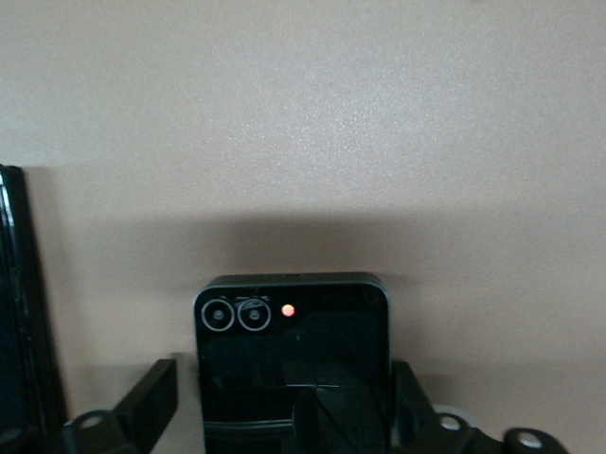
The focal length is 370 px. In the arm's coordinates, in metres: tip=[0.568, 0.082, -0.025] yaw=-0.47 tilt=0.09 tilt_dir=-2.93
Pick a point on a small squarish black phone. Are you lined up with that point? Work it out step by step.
Small squarish black phone: at (294, 345)
Spot straight below the gripper: (282, 369)
Gap right in the image ≈ 0.010 m
Gap up in the image ≈ 0.027 m
Image right, in the arm's axes = (cos(yaw), sin(yaw)) = (cos(-0.47), sin(-0.47)) = (0.892, -0.453)
Image up, in the arm's axes = (-sin(yaw), cos(yaw)) = (0.453, 0.892)
Move = gap right * image right + gap up * image up = 0.010 * (0.892, -0.453) + 0.027 * (0.453, 0.892) = (0.021, 0.020) m
New position = tip + move = (0.568, 0.082) + (0.021, 0.020) = (0.589, 0.102) m
Distance to move = sqrt(0.021^2 + 0.020^2) = 0.029 m
Lined up (within 0.02 m)? 0.029 >= 0.02, so no
